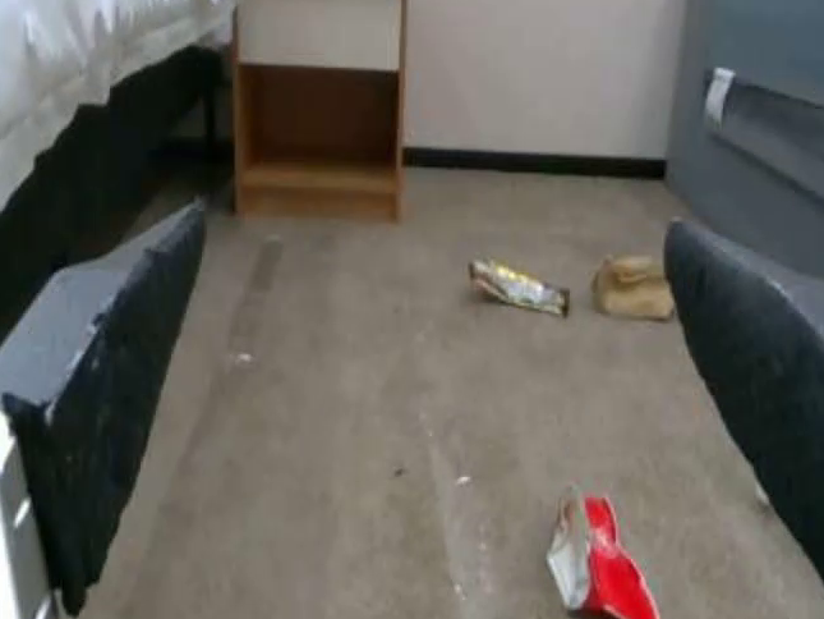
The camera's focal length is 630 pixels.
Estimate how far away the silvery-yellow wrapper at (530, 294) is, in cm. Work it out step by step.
Real span: about 20.0 cm
Edges: (469, 270), (569, 309)
Apparent span = sqrt((569 - 469)^2 + (309 - 270)^2) = 107 px
Depth = focal length * real span / apparent span = 630 * 20.0 / 107 = 117.8 cm
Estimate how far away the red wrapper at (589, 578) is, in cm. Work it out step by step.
Real span: about 9.2 cm
Edges: (559, 592), (633, 559)
Apparent span = sqrt((633 - 559)^2 + (592 - 559)^2) = 81 px
Depth = focal length * real span / apparent span = 630 * 9.2 / 81 = 71.6 cm
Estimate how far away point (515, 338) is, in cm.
111.3
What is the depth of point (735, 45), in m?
1.65
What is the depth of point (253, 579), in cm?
67.9
